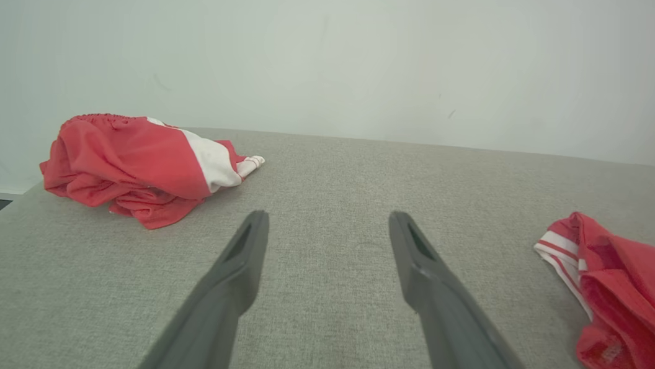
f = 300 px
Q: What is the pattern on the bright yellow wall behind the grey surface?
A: The wall is plain and pale, not bright yellow.
Q: Please estimate how far point x=17, y=15 lies from the garment at pixel x=640, y=298. [inches] No need to be exact. Number only.
A: 37
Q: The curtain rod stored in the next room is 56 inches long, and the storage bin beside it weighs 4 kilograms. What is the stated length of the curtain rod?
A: 56 inches
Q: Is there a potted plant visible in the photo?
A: No, there is no potted plant visible in the photo.
Q: Depth estimate for the garment at pixel x=640, y=298, please. [inches] No need to be exact. Number only.
A: 7
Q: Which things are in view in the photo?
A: Two red and white pieces of fabric, a grey surface, a pale wall and two gripper fingers are in view.
